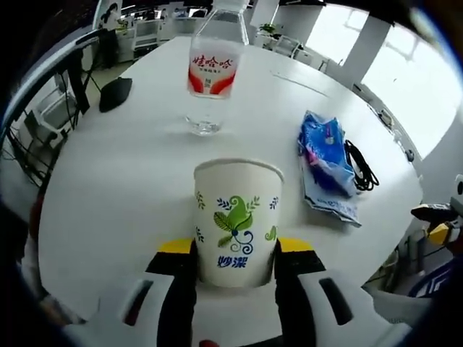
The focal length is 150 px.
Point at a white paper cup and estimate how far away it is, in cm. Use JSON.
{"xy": [235, 217], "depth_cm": 8.6}
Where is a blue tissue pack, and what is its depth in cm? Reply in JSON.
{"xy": [325, 155], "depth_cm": 19.3}
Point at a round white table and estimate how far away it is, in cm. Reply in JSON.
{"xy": [123, 181], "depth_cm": 13.0}
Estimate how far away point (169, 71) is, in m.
0.279
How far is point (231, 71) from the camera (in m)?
0.119
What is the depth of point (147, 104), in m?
0.201
